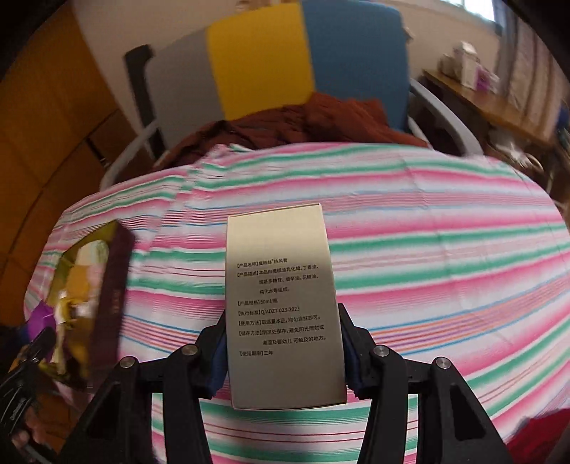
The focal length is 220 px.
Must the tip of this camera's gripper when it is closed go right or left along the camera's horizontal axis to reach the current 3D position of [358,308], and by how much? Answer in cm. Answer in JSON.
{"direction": "right", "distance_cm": 7.5}

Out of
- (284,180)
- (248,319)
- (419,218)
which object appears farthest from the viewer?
(284,180)

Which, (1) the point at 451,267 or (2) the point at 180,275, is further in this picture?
(2) the point at 180,275

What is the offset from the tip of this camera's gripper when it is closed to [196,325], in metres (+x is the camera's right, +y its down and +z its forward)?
(-0.101, 0.049, 0.098)

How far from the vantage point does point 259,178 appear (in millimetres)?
335

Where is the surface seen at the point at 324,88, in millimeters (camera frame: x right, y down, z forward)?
(147, -588, 633)

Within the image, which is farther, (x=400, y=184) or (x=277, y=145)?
(x=277, y=145)

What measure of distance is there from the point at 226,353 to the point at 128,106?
167.4 centimetres

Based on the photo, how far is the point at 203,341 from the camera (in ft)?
0.28

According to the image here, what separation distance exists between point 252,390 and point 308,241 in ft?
0.23

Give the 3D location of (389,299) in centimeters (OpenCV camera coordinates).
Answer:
(11.0, 5.1, 20.7)

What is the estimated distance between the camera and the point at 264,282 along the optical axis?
96 mm

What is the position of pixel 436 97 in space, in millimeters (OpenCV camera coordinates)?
(517, -519, 470)

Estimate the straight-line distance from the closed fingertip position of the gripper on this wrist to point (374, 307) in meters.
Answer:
0.12

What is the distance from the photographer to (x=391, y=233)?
0.24 m

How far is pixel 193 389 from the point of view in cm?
5.9

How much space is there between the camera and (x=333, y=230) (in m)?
0.26

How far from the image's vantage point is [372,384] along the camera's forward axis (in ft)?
0.21

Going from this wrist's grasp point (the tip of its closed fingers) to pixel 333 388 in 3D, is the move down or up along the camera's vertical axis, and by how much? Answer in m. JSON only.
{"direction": "down", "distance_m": 0.018}

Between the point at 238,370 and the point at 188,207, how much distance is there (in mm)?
293

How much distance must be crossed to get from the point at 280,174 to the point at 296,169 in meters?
0.03

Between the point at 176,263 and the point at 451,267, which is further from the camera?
the point at 176,263

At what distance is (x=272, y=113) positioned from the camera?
682 millimetres

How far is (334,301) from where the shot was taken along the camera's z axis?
9.1cm

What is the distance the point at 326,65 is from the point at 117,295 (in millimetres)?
877

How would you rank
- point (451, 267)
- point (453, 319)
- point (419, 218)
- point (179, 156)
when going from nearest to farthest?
point (453, 319) → point (451, 267) → point (419, 218) → point (179, 156)

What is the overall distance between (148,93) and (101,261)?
3.278 ft
